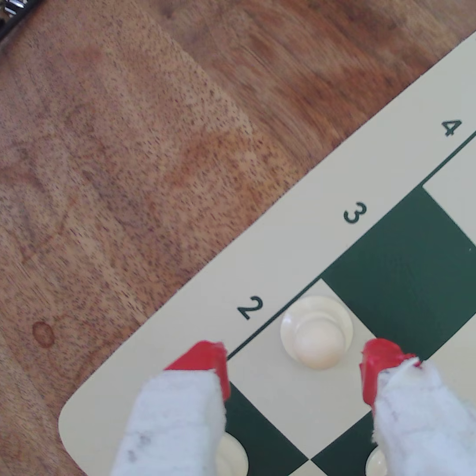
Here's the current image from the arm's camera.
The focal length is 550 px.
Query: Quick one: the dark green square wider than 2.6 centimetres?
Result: Yep
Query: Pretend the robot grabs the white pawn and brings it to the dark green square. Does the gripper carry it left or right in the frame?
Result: Right
